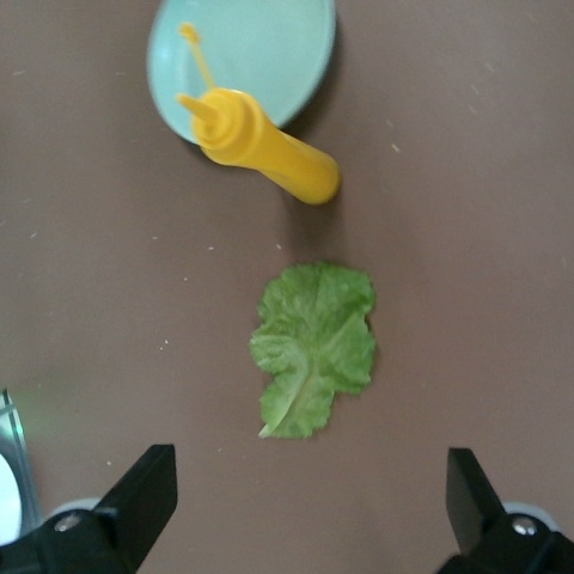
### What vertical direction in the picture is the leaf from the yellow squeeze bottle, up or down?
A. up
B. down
B. down

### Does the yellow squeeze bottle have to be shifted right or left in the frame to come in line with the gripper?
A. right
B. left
A. right

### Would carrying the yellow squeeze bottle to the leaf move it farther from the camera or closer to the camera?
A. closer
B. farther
B. farther

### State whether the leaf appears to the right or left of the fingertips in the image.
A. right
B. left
B. left

